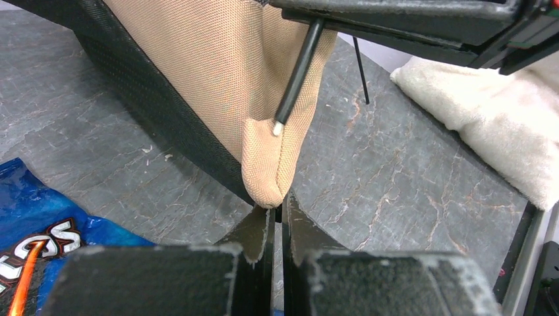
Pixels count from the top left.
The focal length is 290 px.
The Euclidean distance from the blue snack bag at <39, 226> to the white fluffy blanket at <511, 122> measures 585 mm.
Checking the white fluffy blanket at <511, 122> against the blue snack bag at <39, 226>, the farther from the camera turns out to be the white fluffy blanket.
